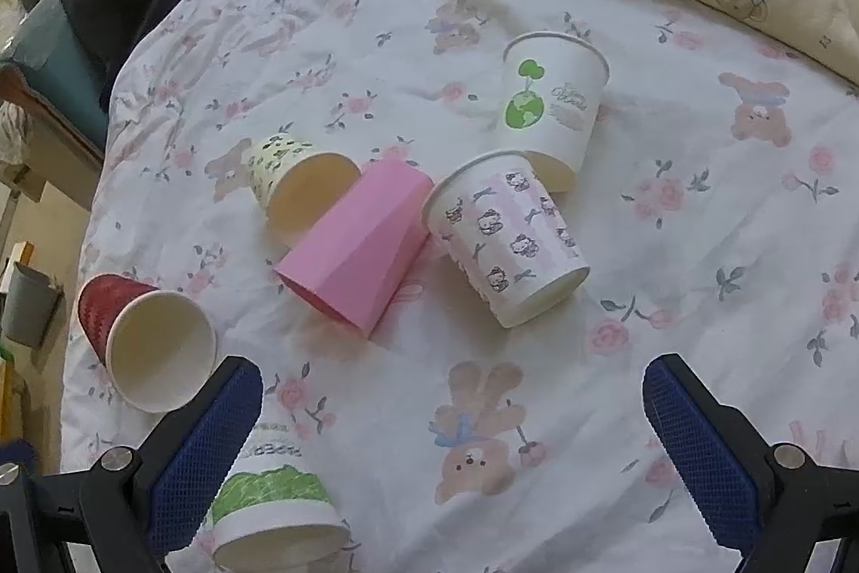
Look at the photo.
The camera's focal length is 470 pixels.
If a tool must reach the white cup located at (556, 78) from the side not facing the yellow patterned cup located at (296, 180), is that right or left, from the camera's view?
=> Right
If I crop a thin strip at a time from the right side, which of the pink cup located at (351, 261) or the white cup located at (556, 78) stays in the picture longer?
=> The pink cup
Cropping in from just one edge, from which edge, top or bottom, would the white cup located at (556, 78) survive longer than the yellow patterned cup located at (296, 180)?
=> Bottom
Should someone behind the camera, looking the same way, grab the yellow patterned cup located at (296, 180) with their left or right hand to avoid reaching across their body?
=> Left
